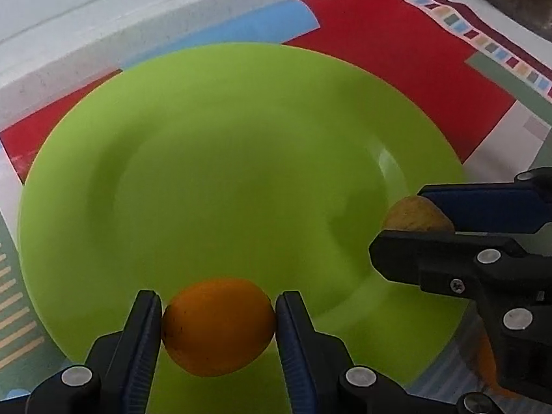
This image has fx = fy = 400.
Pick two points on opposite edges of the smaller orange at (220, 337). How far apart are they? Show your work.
Physical span: about 2.8 cm
Edges: (206, 280), (229, 372)
Apparent span = sqrt((229 - 206)^2 + (372 - 280)^2) = 95 px
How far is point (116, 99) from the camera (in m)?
0.214
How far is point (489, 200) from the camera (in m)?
0.119
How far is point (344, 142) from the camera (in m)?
0.206
